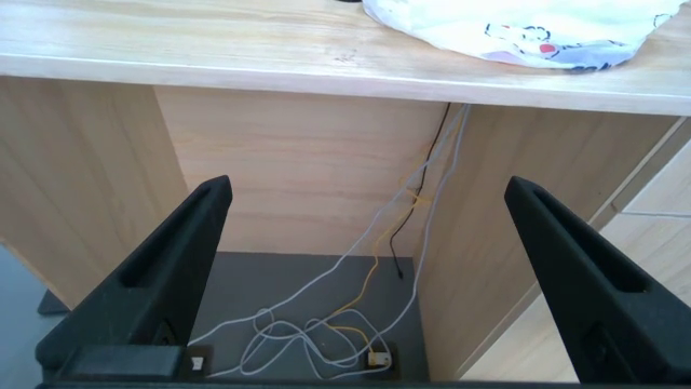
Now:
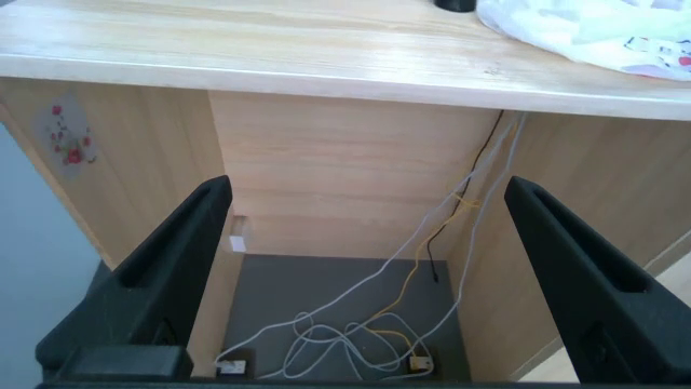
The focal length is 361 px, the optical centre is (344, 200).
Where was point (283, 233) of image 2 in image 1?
[245, 230]
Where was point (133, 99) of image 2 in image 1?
[48, 93]
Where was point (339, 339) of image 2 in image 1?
[298, 336]
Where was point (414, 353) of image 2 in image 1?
[371, 349]
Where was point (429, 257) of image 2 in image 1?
[391, 254]
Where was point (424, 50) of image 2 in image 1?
[285, 38]
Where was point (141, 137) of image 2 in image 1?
[61, 131]
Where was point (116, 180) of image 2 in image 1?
[23, 173]
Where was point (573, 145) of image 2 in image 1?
[507, 138]
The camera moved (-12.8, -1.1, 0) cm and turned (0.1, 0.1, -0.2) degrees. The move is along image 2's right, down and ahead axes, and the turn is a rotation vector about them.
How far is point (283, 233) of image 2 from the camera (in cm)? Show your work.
Match in image 1: (245, 230)
Lens distortion: small
Without the rotation = (245, 230) rotated by (-0.1, -0.1, 0.2) degrees = (244, 230)
Shift in x = 244 − 283 = -39 px
Pixels from centre = 244 − 344 = -100 px
Depth = (focal length × move right − pixels from centre × move ahead) / shift = (361 × (-12.8) − (-100) × 0) / (-39) = (-4620.8 − 0) / (-39) = -4620.8 / (-39) = 118.5 cm
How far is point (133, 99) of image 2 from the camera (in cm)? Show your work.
Match in image 1: (48, 93)
Lens distortion: small
Without the rotation = (48, 93) rotated by (-0.1, -0.1, 0.2) degrees = (47, 92)
Shift in x = 47 − 133 = -86 px
Pixels from centre = 47 − 344 = -297 px
Depth = (focal length × move right − pixels from centre × move ahead) / shift = (361 × (-12.8) − (-297) × 0) / (-86) = (-4620.8 − 0) / (-86) = -4620.8 / (-86) = 53.7 cm
